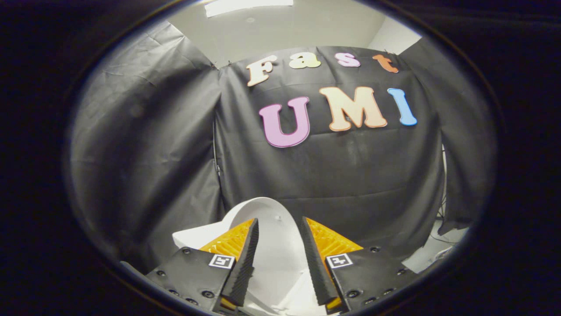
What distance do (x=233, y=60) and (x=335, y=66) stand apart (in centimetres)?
89.9

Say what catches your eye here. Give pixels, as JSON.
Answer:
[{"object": "bright light panel", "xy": [247, 5]}, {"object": "pale ceiling", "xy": [280, 31]}]

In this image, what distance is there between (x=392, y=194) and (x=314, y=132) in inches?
21.51

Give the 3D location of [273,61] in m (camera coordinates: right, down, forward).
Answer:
(-0.076, -0.864, 0.801)

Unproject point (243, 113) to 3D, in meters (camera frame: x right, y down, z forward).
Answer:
(-0.251, -0.358, 0.818)

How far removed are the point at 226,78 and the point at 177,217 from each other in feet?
3.627

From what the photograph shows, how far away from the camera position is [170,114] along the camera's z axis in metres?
0.521

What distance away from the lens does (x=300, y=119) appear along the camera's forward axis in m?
0.716

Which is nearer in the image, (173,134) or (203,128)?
(173,134)

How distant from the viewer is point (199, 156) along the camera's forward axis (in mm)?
650

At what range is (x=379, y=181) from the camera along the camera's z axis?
580 mm

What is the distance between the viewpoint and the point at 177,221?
431mm

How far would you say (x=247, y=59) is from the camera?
0.869 meters

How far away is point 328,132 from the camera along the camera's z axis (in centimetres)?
67.0

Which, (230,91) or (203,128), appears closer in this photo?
(203,128)

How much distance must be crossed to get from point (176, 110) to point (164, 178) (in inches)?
16.42

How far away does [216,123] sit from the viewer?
2.666ft

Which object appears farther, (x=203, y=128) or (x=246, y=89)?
(x=246, y=89)
